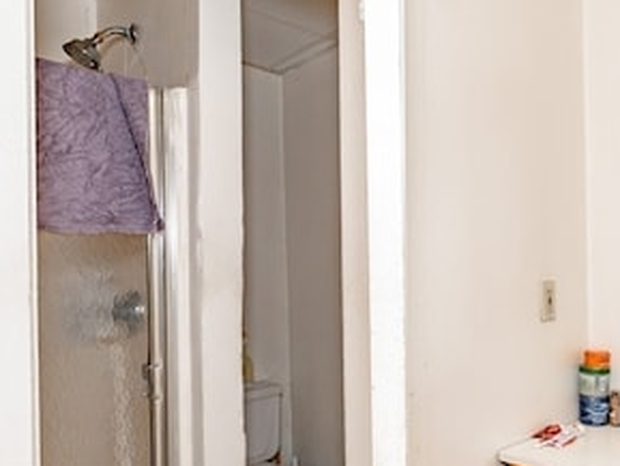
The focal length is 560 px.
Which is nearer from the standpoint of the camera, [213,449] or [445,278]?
[445,278]

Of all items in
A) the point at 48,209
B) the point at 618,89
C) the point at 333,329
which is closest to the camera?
the point at 48,209

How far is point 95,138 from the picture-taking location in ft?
4.30

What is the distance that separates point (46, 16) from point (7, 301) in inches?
73.4

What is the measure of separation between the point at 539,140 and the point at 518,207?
0.71ft

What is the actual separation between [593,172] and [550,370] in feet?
2.03

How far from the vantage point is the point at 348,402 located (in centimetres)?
120

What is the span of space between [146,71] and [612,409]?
70.3 inches

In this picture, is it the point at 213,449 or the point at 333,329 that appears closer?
the point at 213,449

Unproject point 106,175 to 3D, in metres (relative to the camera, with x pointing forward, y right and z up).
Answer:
(1.31, -0.40, 0.11)

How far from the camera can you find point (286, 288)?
3135 mm

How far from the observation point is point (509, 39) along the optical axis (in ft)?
4.70

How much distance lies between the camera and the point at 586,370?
1446 millimetres

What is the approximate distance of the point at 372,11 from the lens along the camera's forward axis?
59 cm

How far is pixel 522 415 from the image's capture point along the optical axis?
1348 mm

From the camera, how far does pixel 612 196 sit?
152 cm

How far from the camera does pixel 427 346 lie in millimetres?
1203

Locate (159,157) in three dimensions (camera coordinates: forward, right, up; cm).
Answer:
(174, -39, 20)

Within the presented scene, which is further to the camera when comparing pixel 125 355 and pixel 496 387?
pixel 125 355

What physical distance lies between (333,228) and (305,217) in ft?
0.87

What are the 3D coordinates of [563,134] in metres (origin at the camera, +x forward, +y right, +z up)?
(1.54, 0.74, 0.29)

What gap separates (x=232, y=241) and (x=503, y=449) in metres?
0.94

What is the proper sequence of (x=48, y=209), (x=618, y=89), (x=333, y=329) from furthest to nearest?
(x=333, y=329) → (x=618, y=89) → (x=48, y=209)
